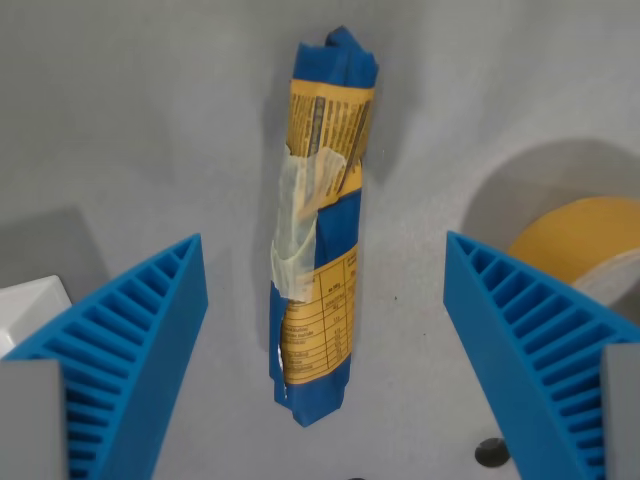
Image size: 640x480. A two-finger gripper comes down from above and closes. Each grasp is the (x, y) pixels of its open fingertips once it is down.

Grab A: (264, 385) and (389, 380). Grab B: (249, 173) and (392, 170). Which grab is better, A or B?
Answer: B

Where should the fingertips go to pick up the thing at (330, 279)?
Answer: [[247, 235], [384, 241]]

